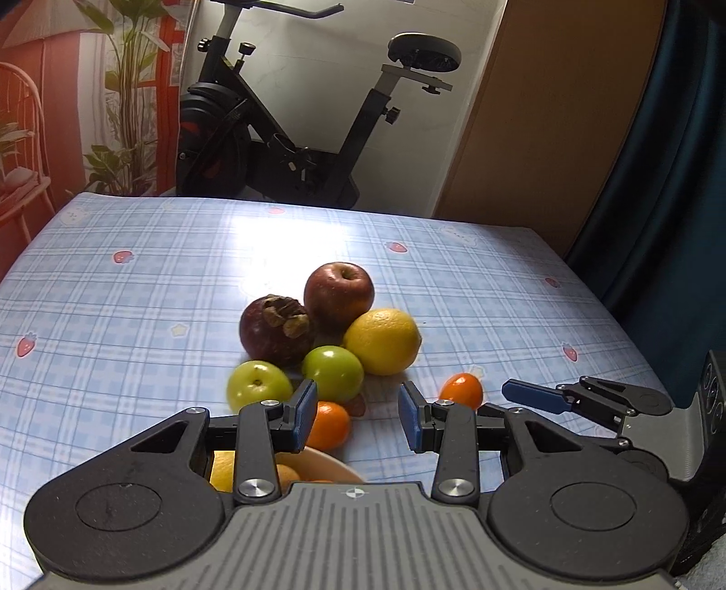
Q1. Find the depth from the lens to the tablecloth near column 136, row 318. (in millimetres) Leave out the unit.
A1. 273

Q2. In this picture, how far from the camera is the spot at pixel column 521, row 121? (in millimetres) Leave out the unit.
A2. 513

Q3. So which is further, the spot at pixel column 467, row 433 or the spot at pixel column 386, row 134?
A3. spot at pixel column 386, row 134

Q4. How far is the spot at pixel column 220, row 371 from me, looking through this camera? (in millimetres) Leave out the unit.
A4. 258

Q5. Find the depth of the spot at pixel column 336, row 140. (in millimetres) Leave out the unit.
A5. 1218

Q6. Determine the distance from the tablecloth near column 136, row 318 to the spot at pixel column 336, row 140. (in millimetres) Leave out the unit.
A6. 1165

